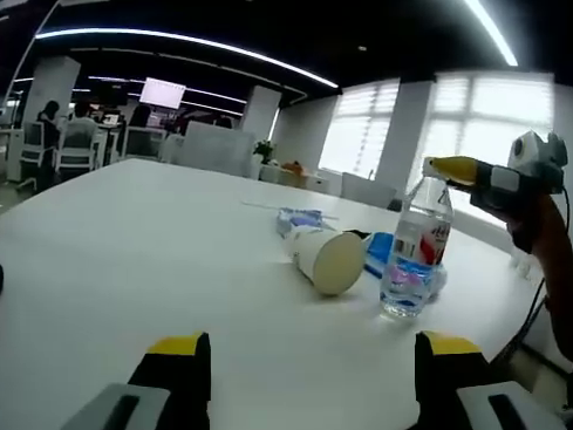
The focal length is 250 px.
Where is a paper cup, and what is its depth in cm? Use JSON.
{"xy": [329, 257], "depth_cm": 26.1}
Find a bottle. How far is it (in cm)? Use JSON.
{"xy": [423, 227], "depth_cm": 23.0}
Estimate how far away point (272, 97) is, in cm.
574.7
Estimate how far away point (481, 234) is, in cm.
204.5
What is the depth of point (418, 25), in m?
2.105
